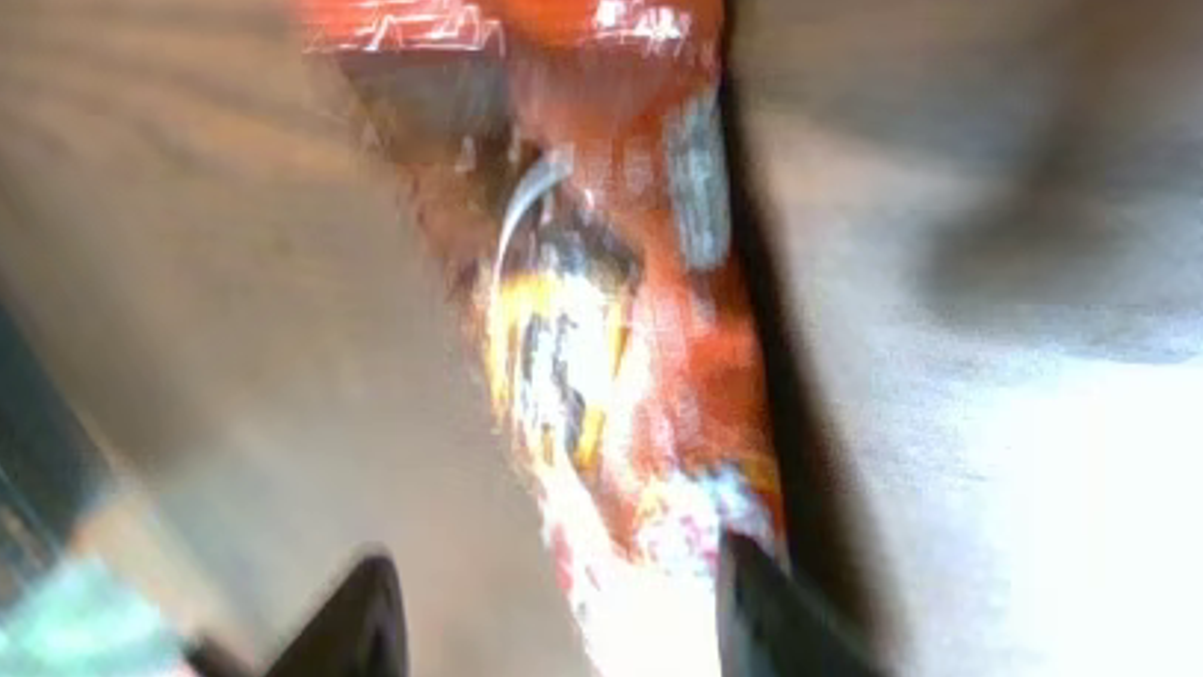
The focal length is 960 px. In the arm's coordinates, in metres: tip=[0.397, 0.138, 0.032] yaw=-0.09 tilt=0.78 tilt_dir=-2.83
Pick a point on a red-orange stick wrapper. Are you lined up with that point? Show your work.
Red-orange stick wrapper: pixel (527, 57)
Spot straight below the gripper: (675, 470)
Offset right in the image ≈ -0.027 m
Offset up in the image ≈ 0.040 m
Image right, in the arm's axes = (cos(yaw), sin(yaw)) = (cos(-0.09), sin(-0.09)) = (0.996, -0.090)
Image up, in the arm's axes = (-sin(yaw), cos(yaw)) = (0.090, 0.996)
Move = offset right × image right + offset up × image up = -0.027 × (0.996, -0.090) + 0.040 × (0.090, 0.996) = (-0.023, 0.042) m
Goal = tip + move = (0.397, 0.138) + (-0.023, 0.042) = (0.374, 0.180) m
Length of the move = √((-0.023)² + 0.042²) = 0.048 m
Lined up (within 0.02 m)? 0.048 ≥ 0.02, so no
